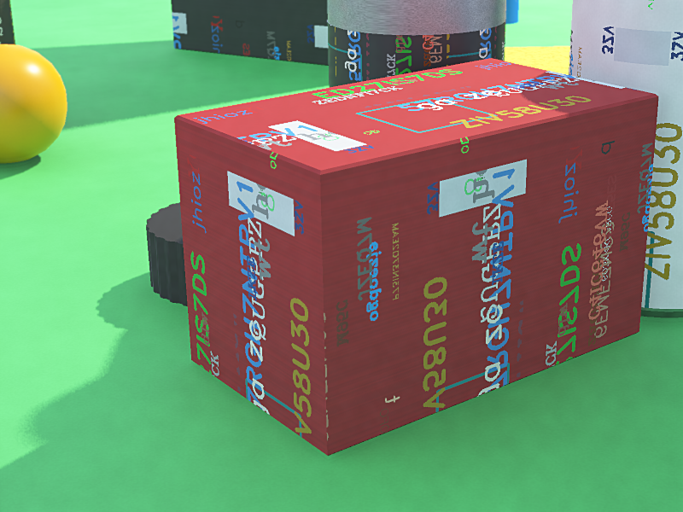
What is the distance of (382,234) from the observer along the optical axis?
29.6cm

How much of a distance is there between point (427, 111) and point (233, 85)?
1.350 feet

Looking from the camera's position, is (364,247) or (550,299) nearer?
(364,247)

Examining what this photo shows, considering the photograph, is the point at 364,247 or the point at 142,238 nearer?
the point at 364,247

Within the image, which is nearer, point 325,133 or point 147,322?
point 325,133

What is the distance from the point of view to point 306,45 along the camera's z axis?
782 mm

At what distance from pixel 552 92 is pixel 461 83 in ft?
0.099

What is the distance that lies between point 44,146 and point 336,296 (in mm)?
316

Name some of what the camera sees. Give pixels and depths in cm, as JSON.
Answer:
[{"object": "box", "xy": [411, 239], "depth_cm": 30.2}]

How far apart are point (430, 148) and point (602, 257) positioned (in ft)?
0.275

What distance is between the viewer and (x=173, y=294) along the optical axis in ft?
1.327

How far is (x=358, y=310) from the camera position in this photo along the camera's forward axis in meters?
0.298

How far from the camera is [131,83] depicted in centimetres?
73.9

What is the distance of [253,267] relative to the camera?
0.315 metres

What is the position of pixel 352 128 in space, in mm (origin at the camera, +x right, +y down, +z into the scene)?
(3, -35, 315)

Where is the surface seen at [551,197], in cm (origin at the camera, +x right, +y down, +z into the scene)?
(6.0, -1.7, 33.1)

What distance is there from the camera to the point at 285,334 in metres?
0.310

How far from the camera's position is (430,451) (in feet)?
1.013
